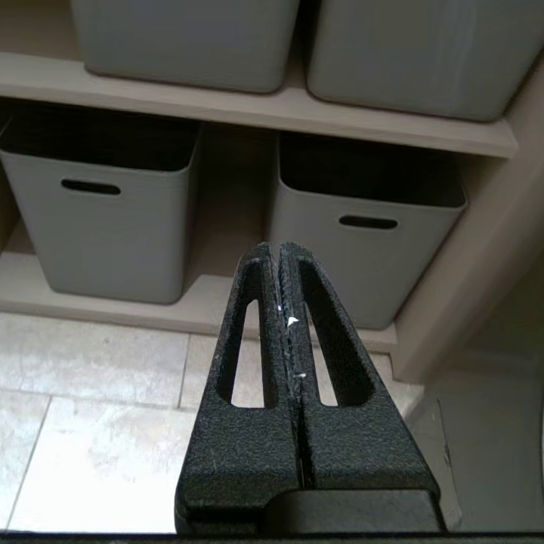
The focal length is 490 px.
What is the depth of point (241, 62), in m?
0.529
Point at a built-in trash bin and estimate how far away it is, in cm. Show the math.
Location: (111, 176)
Opposite edges: (15, 193), (189, 213)
Size in the image = sqrt((189 - 15)^2 + (213 - 193)^2) = 175 px
Real size: about 23.9 cm
Depth = focal length * real size / size in the image = 490 * 23.9 / 175 = 66.9 cm
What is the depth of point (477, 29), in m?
0.487
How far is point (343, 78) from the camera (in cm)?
53.8
